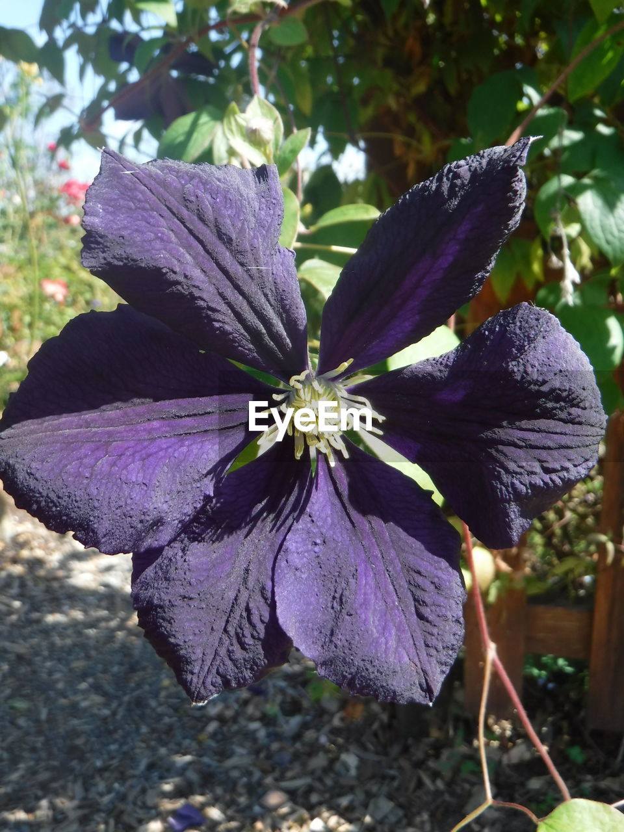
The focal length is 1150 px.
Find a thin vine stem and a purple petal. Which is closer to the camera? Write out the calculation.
Thin vine stem: pixel (502, 671), depth ≈ 31.1 cm
Purple petal: pixel (373, 582), depth ≈ 24.1 cm
Depths: 24.1 < 31.1
Closer: purple petal
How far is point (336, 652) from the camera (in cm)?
23.5
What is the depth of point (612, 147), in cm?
36.9
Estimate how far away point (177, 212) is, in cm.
22.3
